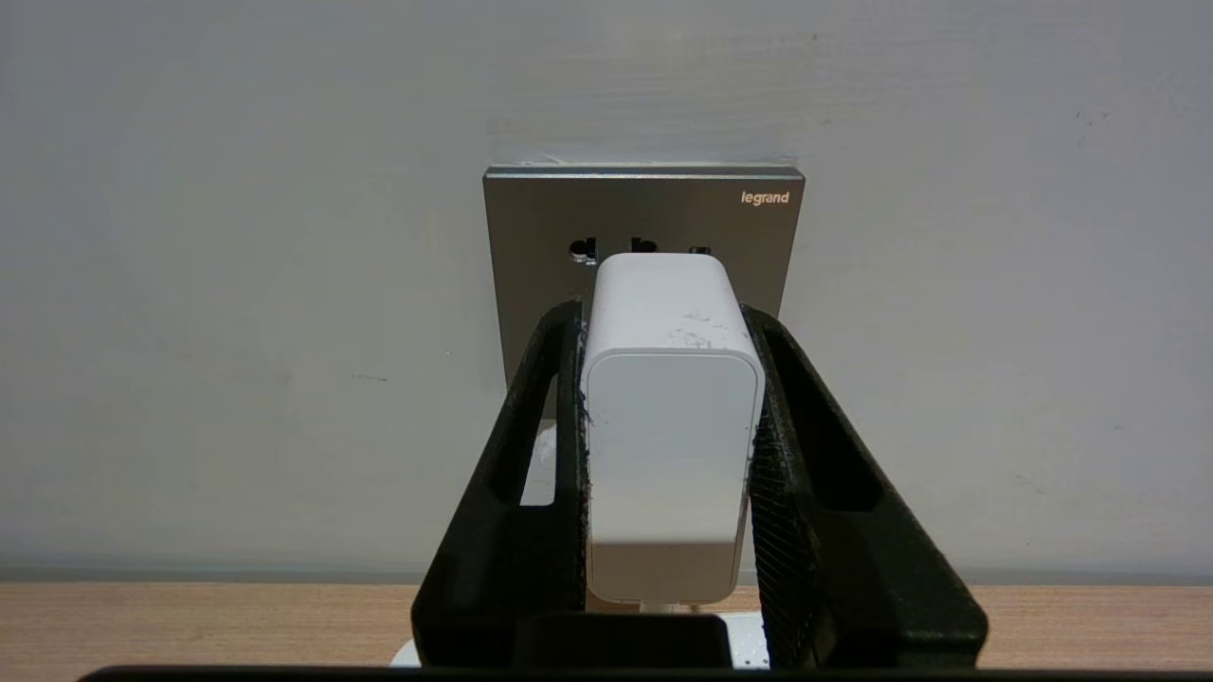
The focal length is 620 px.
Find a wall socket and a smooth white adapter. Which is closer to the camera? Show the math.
Wall socket: at (574, 214), depth ≈ 15.7 cm
Smooth white adapter: at (671, 372), depth ≈ 8.4 cm
Comparison: 8.4 < 15.7
Closer: smooth white adapter
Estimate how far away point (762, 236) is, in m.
0.16
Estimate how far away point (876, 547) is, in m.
0.07
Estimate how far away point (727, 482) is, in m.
0.09
